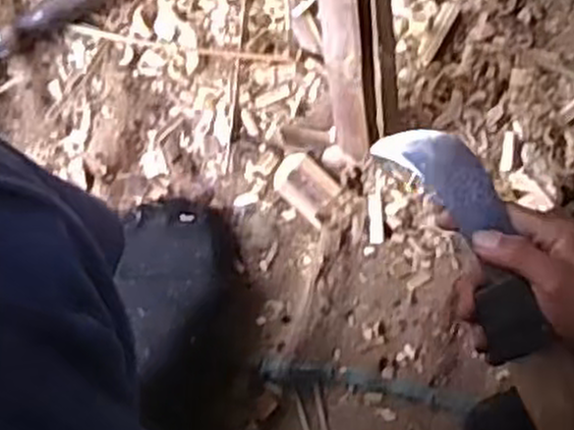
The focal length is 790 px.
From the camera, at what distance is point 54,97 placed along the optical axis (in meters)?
0.68

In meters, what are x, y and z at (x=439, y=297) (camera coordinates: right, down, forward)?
(0.134, 0.071, 0.681)

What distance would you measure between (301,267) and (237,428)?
0.455ft

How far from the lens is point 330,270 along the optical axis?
26.70 inches

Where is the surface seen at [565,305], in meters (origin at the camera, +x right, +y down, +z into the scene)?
(0.181, 0.059, 0.498)

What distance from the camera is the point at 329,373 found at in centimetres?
68.2

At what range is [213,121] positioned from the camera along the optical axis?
2.214ft

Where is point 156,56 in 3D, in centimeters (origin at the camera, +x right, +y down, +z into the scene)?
(-10.5, -13.3, 67.2)

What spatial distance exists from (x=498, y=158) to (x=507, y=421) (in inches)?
8.61

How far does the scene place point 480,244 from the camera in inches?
20.72

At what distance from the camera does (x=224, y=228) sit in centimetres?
67.3

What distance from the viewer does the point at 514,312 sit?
20.55 inches

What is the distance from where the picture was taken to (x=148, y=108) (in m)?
0.67

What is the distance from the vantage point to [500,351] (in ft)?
1.73
